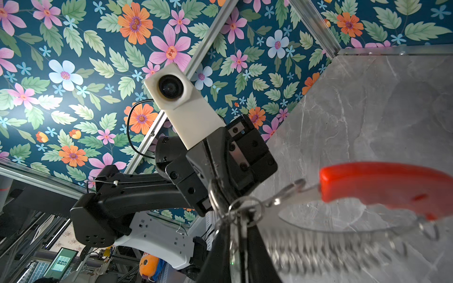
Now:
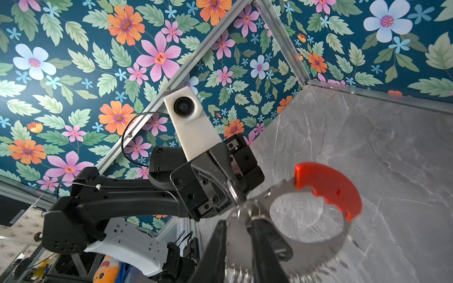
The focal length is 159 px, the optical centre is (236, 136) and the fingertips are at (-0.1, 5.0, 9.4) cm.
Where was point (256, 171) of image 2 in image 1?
[266, 159]
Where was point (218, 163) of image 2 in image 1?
[211, 154]
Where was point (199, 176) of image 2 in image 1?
[195, 169]
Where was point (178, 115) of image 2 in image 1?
[165, 99]
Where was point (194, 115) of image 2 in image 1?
[184, 97]
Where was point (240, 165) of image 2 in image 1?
[246, 154]
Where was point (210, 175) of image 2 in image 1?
[200, 170]
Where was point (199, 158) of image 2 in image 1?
[195, 148]
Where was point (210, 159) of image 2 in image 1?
[205, 149]
